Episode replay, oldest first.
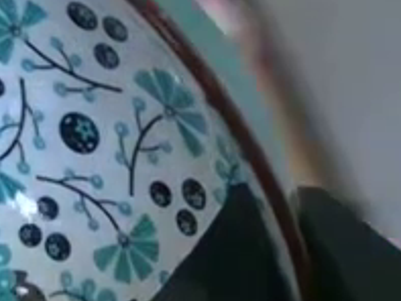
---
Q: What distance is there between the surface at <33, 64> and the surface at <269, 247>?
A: Approx. 8.8 cm
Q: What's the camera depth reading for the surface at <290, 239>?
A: Approx. 8.8 cm
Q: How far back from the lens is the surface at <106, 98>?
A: Approx. 15.1 cm
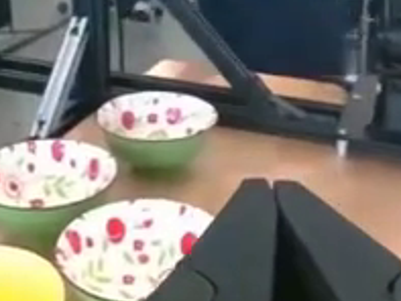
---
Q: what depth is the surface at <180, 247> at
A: Approx. 50.9 cm
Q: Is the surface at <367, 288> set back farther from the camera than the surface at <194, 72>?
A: No
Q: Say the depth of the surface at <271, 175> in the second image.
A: Approx. 67.6 cm
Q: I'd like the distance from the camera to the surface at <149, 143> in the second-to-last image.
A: Approx. 15.0 cm
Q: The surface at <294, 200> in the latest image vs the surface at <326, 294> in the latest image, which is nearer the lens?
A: The surface at <326, 294> in the latest image
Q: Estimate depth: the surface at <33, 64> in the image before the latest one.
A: Approx. 15.4 cm
